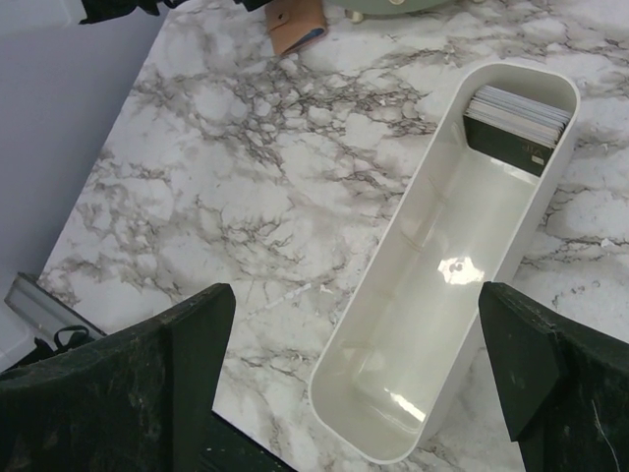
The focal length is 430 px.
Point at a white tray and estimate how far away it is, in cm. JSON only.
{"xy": [406, 339], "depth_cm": 41.2}
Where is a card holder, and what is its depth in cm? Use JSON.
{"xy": [296, 24], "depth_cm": 55.8}
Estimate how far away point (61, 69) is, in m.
0.636
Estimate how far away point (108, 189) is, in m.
0.648
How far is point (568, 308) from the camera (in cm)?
36.5
